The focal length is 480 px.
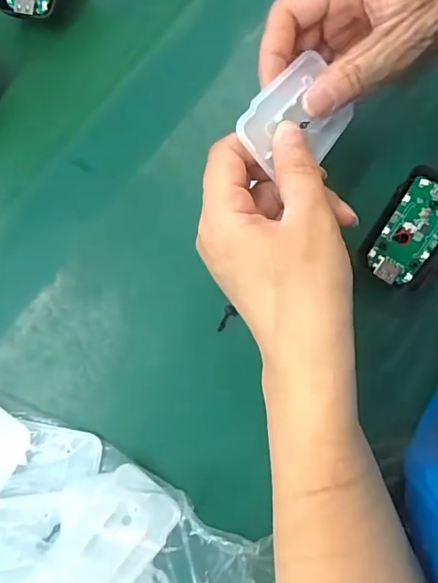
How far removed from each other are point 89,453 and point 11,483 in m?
0.04

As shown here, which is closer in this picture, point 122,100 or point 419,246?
point 419,246

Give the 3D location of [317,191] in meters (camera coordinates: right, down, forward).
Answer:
(0.043, -0.043, 0.204)

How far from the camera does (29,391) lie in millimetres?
285

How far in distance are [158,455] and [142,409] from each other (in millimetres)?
27

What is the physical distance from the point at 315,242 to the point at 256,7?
22.1 centimetres

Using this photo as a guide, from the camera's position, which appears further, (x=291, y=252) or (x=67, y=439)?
(x=67, y=439)

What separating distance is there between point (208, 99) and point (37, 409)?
0.22 metres

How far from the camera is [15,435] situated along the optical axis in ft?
0.91

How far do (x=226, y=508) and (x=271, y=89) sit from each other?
0.22 m

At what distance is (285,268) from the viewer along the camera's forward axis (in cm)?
19.3

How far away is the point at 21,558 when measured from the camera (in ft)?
0.88

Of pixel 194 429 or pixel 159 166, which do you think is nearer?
pixel 194 429

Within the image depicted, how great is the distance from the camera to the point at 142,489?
0.27 m

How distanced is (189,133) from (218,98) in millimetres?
32

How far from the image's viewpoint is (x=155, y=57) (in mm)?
308

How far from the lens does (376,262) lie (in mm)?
285

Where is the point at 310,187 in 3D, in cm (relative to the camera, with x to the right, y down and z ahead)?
(4.0, -4.5, 20.5)

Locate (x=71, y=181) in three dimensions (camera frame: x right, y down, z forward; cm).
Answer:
(-9.4, -7.1, 30.8)

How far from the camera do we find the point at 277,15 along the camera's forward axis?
0.22 meters

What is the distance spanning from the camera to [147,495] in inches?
10.79

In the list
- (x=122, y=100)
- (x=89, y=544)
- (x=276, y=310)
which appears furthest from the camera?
(x=122, y=100)

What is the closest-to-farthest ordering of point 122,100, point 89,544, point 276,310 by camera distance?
1. point 276,310
2. point 89,544
3. point 122,100
